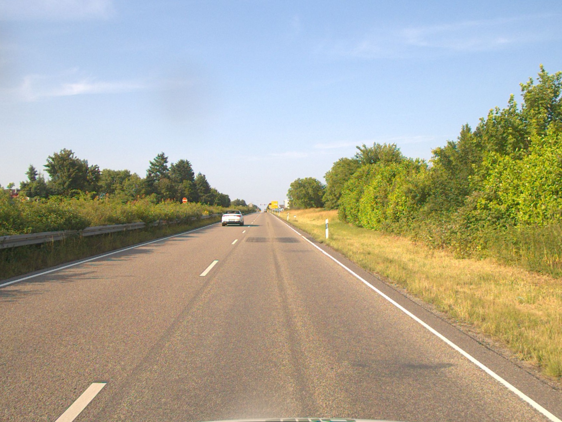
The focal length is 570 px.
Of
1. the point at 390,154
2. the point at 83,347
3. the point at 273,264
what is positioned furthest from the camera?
the point at 390,154

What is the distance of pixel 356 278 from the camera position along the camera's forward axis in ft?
42.1

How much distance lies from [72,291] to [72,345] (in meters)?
4.39

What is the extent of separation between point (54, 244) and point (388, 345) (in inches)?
519

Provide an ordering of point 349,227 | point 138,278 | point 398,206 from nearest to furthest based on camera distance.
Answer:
point 138,278
point 398,206
point 349,227

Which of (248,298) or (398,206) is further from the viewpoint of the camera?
(398,206)

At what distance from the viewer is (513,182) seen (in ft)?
66.9

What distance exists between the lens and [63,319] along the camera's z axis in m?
7.85

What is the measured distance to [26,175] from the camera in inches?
2606

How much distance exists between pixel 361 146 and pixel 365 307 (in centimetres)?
4548

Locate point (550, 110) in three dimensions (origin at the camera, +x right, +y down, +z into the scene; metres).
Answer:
(10.44, -3.71, 21.98)

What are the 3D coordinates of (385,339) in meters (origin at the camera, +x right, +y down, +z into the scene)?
(1.28, 1.49, 6.91)

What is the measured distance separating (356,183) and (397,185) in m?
11.2

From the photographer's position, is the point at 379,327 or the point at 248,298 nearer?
the point at 379,327

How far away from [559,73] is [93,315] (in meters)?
20.2

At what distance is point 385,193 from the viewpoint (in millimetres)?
35004

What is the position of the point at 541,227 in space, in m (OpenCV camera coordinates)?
(7.30, 0.45, 15.90)

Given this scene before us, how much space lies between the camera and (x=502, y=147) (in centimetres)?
2228

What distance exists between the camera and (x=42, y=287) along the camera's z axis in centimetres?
1090

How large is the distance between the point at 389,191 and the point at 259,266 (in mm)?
21010

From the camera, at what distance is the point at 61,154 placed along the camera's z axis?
241 ft

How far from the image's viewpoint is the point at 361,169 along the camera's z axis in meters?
44.4

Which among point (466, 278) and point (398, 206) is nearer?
point (466, 278)
